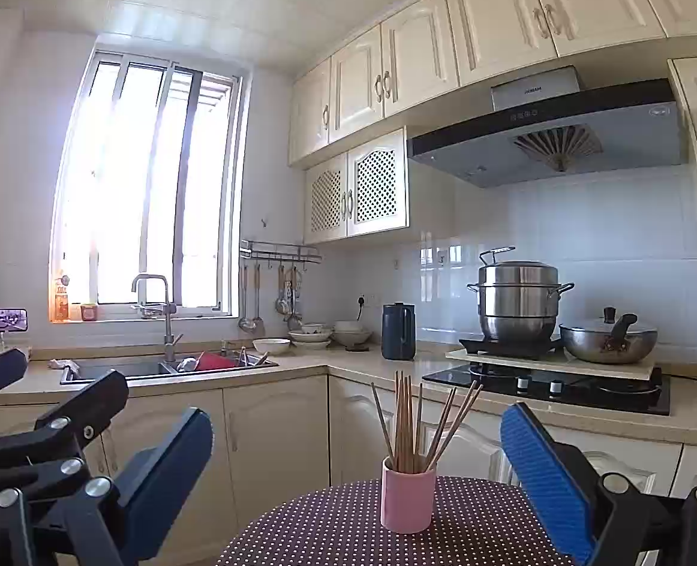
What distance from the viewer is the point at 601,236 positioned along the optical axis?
1.12 metres

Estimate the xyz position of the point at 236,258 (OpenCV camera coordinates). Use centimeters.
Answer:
(-55.6, -12.7, 177.3)

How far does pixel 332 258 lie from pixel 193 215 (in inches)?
32.26

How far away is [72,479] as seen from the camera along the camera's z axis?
0.07 m

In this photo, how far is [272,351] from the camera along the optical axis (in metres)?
1.58

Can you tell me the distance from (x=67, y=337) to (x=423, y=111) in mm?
1715

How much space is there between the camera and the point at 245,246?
179.0cm

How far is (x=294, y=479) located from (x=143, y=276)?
3.227ft

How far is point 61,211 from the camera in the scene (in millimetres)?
1257

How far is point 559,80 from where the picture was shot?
2.863 ft

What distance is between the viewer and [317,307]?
2.04m

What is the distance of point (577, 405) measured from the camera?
2.422ft

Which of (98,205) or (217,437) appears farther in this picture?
(98,205)

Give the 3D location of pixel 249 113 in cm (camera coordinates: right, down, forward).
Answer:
(-53.9, -92.6, 181.3)

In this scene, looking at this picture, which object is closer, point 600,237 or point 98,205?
point 600,237

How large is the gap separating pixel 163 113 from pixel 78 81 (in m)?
0.52

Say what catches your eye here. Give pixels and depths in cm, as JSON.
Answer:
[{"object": "pink cup", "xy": [408, 502], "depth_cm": 45.4}, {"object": "L-shaped counter", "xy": [654, 419], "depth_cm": 55.7}, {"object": "black kettle", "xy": [399, 339], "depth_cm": 146.8}]
